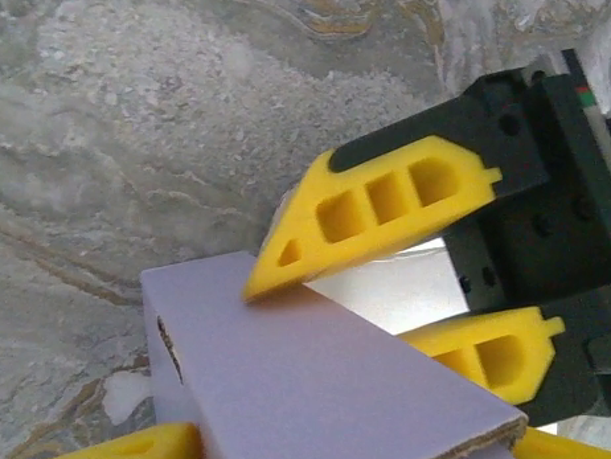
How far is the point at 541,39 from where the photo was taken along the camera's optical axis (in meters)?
0.27

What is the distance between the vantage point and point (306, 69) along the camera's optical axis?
0.21m

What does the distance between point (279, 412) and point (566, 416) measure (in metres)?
0.07

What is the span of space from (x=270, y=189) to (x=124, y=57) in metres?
0.07

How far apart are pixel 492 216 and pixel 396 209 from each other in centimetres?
4.4

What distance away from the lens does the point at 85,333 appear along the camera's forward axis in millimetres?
177

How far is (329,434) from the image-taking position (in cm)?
7.1

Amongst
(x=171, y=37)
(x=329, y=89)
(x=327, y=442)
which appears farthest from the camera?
(x=329, y=89)

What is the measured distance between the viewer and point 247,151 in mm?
199

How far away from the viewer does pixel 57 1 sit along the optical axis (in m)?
0.16

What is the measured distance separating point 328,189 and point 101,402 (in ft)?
0.40

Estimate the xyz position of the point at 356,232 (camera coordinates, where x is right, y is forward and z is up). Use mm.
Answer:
(12, 123, -1)

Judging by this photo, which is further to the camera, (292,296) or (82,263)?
(82,263)

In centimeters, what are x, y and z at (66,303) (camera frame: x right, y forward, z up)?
(-7.9, 17.4, -2.5)

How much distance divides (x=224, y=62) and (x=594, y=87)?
0.752 ft

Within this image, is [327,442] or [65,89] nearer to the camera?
[327,442]

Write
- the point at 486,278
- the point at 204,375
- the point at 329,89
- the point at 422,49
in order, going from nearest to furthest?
the point at 204,375
the point at 486,278
the point at 329,89
the point at 422,49

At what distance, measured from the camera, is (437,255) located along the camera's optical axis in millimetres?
253

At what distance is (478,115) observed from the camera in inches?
4.83

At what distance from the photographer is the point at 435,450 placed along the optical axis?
0.216ft

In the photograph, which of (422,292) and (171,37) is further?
(422,292)

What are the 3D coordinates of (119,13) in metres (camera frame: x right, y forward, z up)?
(-0.060, 0.173, 0.069)

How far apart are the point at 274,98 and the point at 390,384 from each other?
143 mm
